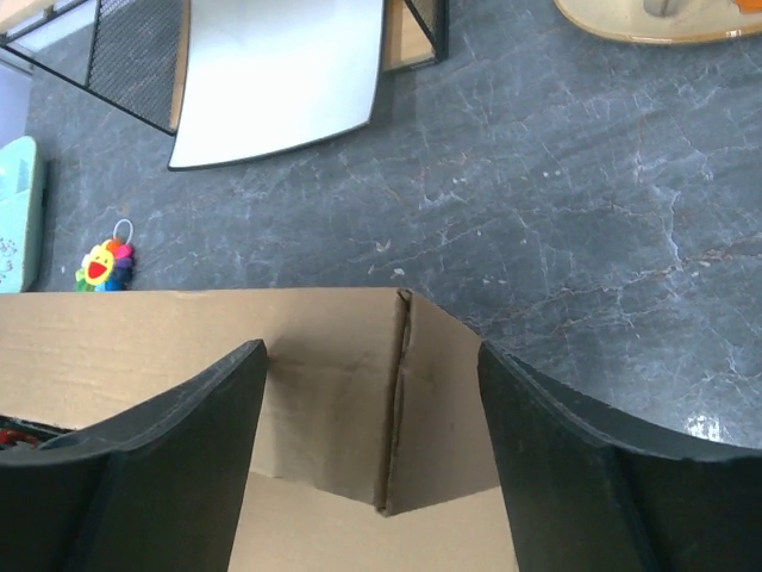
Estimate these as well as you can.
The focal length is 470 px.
Side of the flower toy at 107,267 the gripper is on (as seen in the image): right
The vertical direction in the picture that takes the box at 372,420 to the flower toy at 107,267 is up.
If the robot picked up the box at 372,420, it would carry it to the flower toy at 107,267 by moving it to the left in the frame.
the depth move for the flower toy at 107,267 to reach the box at 372,420, relative to the camera, is closer
